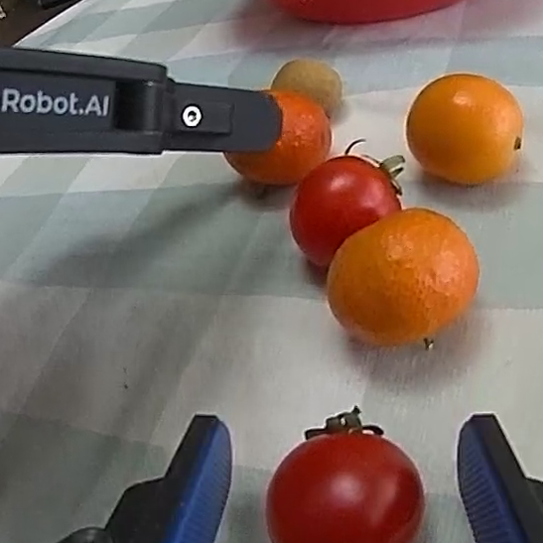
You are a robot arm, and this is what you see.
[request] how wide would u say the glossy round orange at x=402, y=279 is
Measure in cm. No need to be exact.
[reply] Roughly 4 centimeters.
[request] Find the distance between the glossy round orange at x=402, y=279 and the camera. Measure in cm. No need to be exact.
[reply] Maybe 14 centimeters.
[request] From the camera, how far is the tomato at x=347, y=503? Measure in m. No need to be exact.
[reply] Approximately 0.11 meters.
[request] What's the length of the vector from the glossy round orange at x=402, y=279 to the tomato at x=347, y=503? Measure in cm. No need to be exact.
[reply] Around 5 centimeters, point to point.
